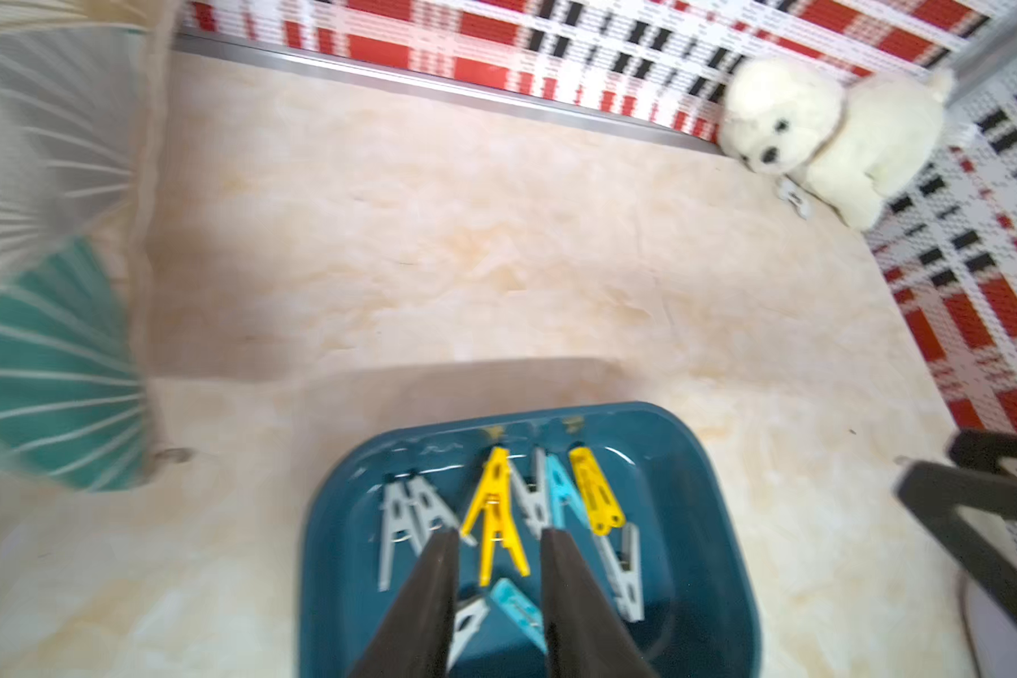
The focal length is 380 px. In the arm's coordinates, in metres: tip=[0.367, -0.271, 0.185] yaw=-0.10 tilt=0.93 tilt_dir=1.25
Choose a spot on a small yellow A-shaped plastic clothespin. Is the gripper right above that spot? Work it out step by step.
Small yellow A-shaped plastic clothespin: pixel (491, 502)
Spot straight below the gripper: (420, 532)
Gap right in the picture ≈ 0.042 m
Gap up in the picture ≈ 0.017 m
Picture right, in the arm's axes = (cos(yaw), sin(yaw)) = (cos(-0.10), sin(-0.10)) = (0.995, -0.100)
Picture up, in the arm's axes = (-sin(yaw), cos(yaw)) = (0.100, 0.995)
Move = gap right × picture right + gap up × picture up = 0.042 × (0.995, -0.100) + 0.017 × (0.100, 0.995) = (0.043, 0.013) m
New position = tip + move = (0.367, -0.271) + (0.043, 0.013) = (0.410, -0.258) m
Distance to move = √(0.043² + 0.013²) = 0.045 m
Lined up (within 0.02 m)? 0.045 ≥ 0.02, so no
